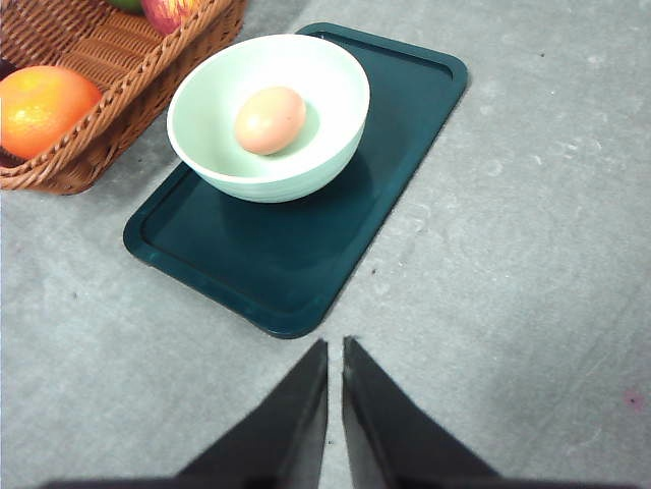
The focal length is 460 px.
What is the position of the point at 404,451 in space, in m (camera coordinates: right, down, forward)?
(0.011, 0.033, 0.073)

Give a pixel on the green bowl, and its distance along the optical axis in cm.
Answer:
(213, 123), 32.1 cm

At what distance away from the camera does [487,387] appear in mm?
259

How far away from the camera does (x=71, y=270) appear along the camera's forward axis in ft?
1.080

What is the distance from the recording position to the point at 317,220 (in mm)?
322

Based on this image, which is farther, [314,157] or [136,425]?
[314,157]

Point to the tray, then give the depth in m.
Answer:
(296, 255), 0.310 m

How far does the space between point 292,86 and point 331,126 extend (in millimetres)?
42

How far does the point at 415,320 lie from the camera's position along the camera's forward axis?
0.283 m

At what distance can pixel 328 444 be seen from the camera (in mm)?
253

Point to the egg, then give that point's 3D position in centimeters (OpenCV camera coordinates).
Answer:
(269, 119), at (-4.5, -8.5, 31.6)

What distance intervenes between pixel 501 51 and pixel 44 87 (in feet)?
1.163

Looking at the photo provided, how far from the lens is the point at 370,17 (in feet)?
1.418

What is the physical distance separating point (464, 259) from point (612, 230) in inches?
3.79

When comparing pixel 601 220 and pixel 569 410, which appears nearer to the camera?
pixel 569 410

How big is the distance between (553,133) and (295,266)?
213 mm

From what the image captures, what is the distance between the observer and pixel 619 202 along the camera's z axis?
307mm

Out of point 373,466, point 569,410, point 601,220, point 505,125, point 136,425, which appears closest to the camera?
point 373,466

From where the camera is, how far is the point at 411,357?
0.272m

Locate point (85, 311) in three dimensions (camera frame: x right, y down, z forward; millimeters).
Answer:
(-167, 46, 311)
